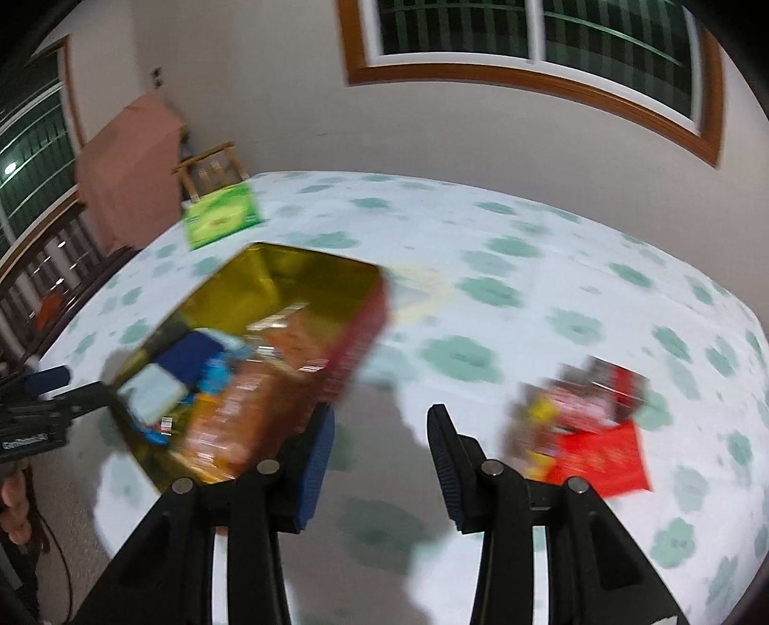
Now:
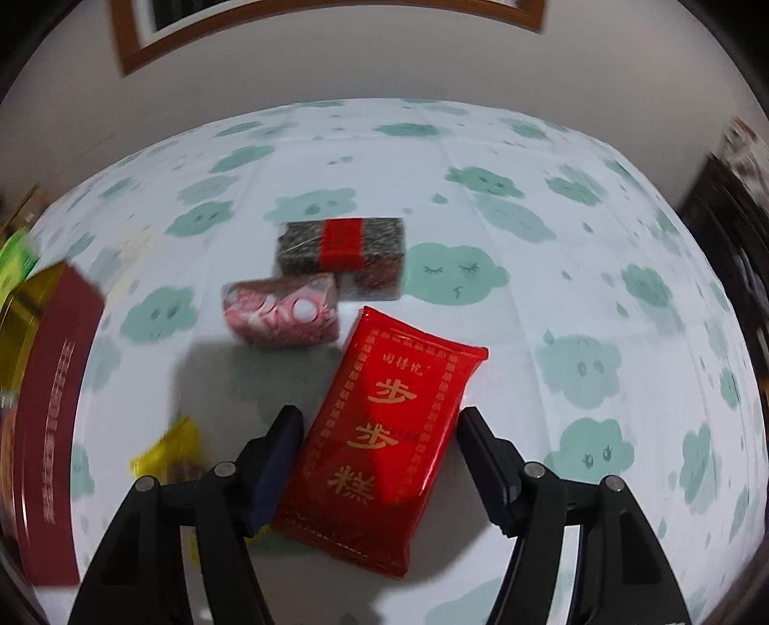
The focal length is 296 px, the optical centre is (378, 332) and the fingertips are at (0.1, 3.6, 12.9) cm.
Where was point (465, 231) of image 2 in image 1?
[657, 381]
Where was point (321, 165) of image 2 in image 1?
[577, 287]
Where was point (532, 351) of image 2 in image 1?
[671, 470]
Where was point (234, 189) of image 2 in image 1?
[517, 278]
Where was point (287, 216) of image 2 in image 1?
[562, 327]
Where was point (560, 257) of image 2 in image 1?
[699, 415]
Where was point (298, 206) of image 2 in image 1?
[567, 321]
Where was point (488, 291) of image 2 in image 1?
[660, 426]
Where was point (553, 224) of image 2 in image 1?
[702, 389]
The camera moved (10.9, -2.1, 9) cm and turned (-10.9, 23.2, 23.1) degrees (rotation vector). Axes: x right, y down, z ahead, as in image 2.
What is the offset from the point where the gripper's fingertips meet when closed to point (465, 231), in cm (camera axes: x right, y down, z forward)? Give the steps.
Match in image 1: (657, 381)
Lens distortion: too large to triangulate
Estimated depth ~ 18.3 cm
Right of the camera ~ 5.7 cm
Down from the camera ~ -6.7 cm
From the fingertips = (right, down, depth) - fingertips = (5.7, -6.7, 18.3) - (0.1, 3.6, 12.9) = (5.6, -10.3, 5.4) cm
Is that point where the fingertips would close? no
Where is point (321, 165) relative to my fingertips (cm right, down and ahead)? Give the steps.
Match in image 1: (577, 287)
Lens distortion: too large to triangulate
Estimated depth ~ 22.5 cm
Right of the camera ~ -5.0 cm
Down from the camera ~ -14.6 cm
From the fingertips = (right, down, depth) - fingertips = (-5.0, -14.6, 22.5) - (0.1, 3.6, 12.9) = (-5.1, -18.2, 9.6) cm
Is that point where the fingertips would close? no
